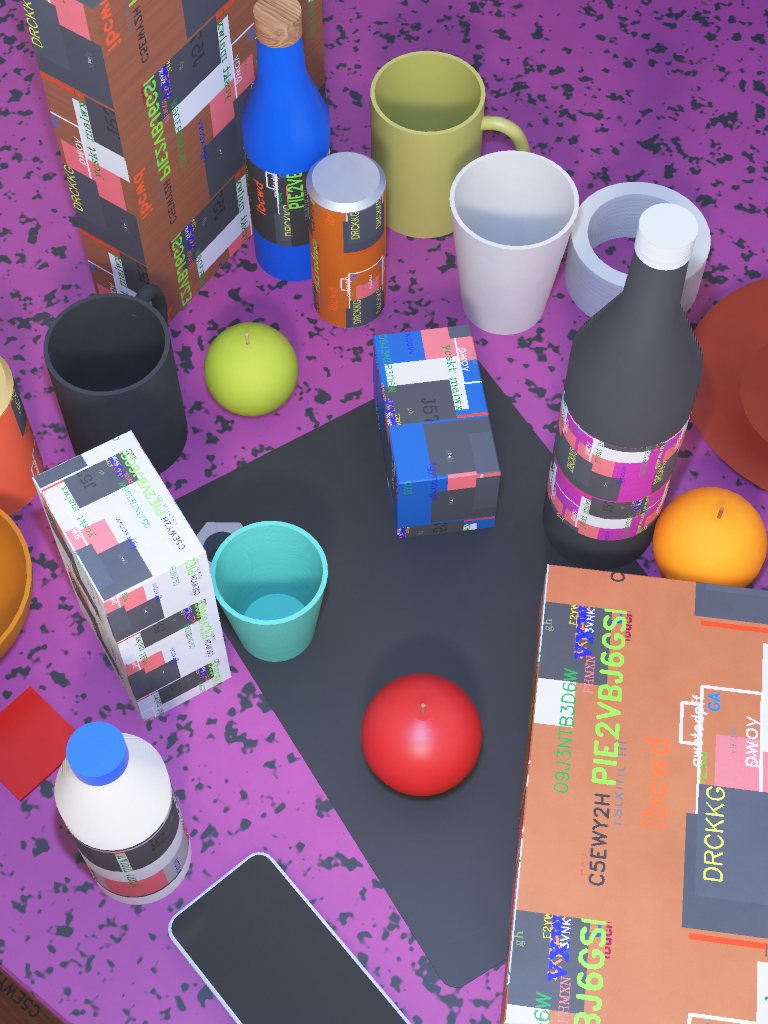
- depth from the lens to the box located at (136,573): 0.852 m
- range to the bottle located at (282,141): 1.040 m
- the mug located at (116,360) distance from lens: 1.084 m
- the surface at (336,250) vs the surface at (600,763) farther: the surface at (336,250)
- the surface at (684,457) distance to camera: 1.087 m
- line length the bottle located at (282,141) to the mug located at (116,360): 0.188 m
